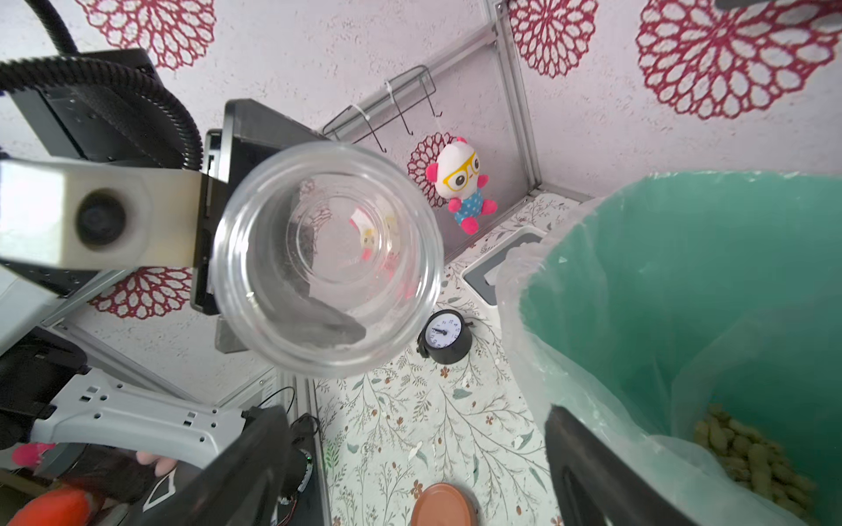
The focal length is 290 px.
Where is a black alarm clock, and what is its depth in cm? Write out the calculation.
Location: (445, 338)
Edges: (433, 359), (460, 315)
Apparent span = sqrt((460 - 433)^2 + (359 - 315)^2) = 52 px
Real span ≈ 8.9 cm
Depth = focal length * real span / apparent span = 290 * 8.9 / 52 = 49.6 cm
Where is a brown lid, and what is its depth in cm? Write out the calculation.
Location: (442, 506)
Edges: (415, 504), (472, 504)
Apparent span = 472 - 415 = 57 px
Real span ≈ 7.4 cm
Depth = focal length * real span / apparent span = 290 * 7.4 / 57 = 37.6 cm
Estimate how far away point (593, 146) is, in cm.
61.9
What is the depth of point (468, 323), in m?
0.534
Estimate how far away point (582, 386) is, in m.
0.158
